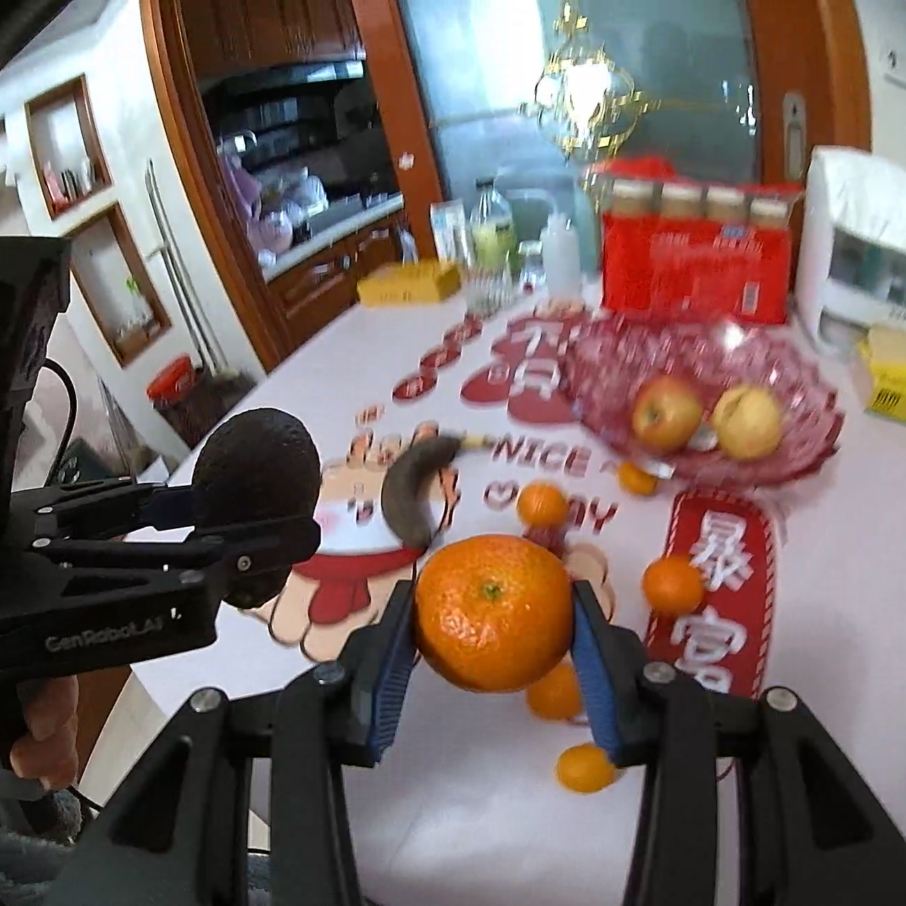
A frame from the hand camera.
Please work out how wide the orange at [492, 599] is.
40 mm.
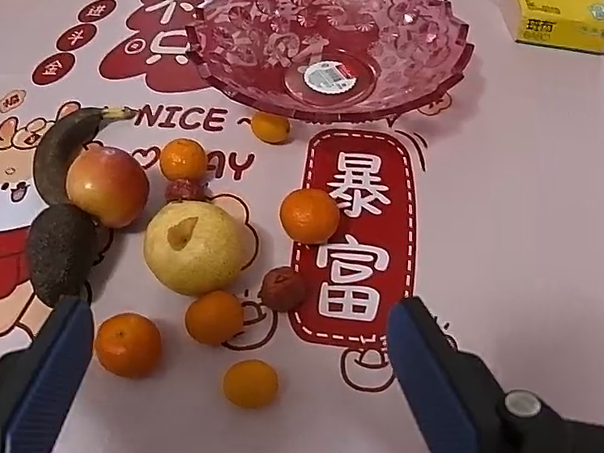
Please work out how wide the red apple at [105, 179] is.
67 mm.
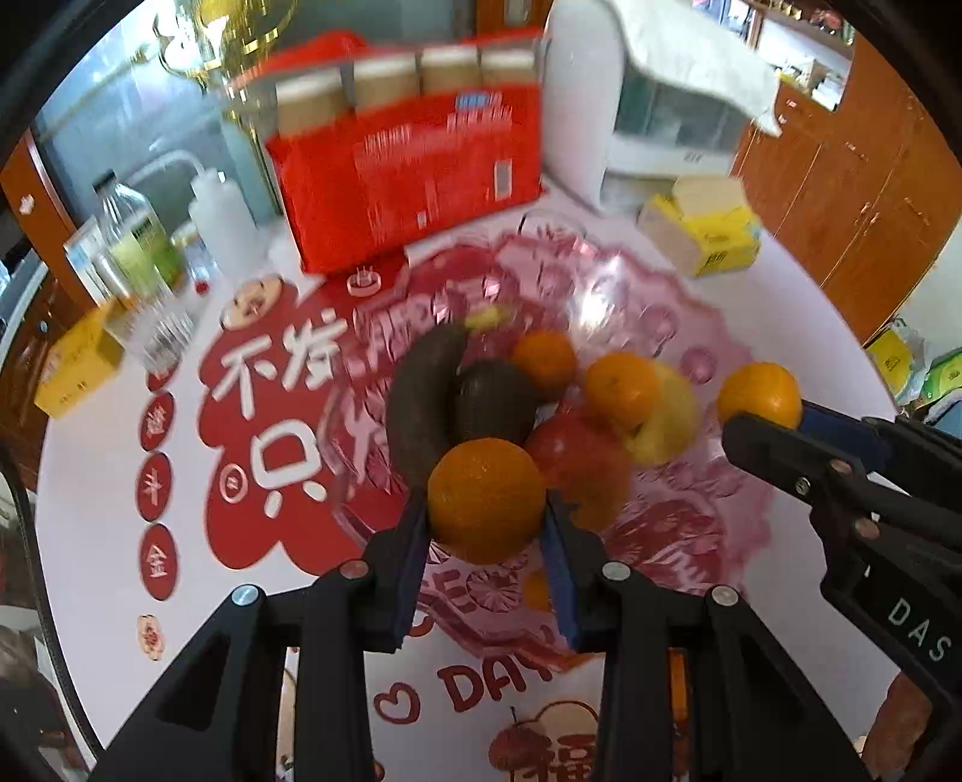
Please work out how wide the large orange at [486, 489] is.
34 mm.
